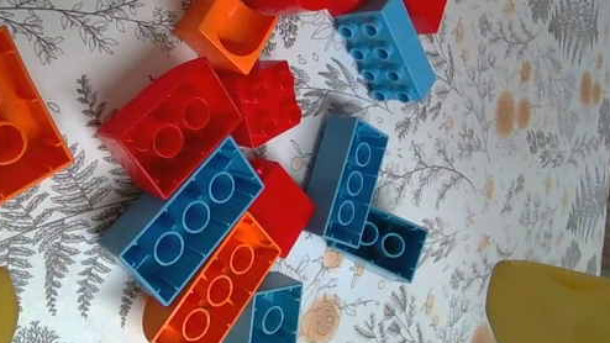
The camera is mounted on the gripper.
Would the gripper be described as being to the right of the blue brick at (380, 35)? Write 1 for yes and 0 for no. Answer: 0
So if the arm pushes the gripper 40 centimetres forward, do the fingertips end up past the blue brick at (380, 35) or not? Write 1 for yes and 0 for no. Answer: 1
